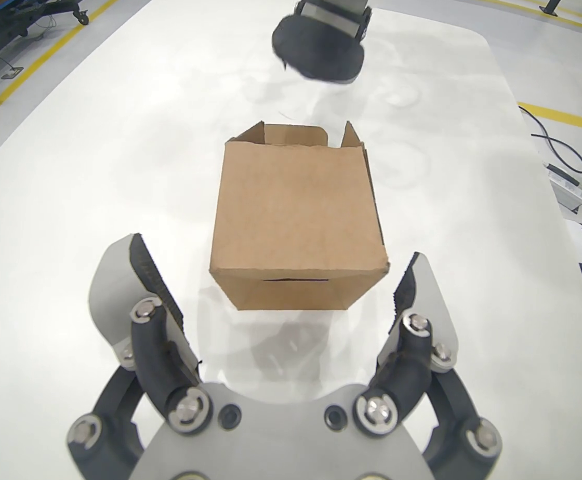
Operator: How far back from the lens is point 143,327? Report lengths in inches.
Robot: Roughly 2.7in from the viewpoint.
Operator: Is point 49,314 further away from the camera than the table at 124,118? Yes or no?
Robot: no
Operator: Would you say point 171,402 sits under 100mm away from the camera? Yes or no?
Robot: yes
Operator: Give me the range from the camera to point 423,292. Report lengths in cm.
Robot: Estimated at 9.6cm.
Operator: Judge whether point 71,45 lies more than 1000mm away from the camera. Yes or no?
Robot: yes
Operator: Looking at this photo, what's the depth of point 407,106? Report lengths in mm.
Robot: It's roughly 303mm from the lens.
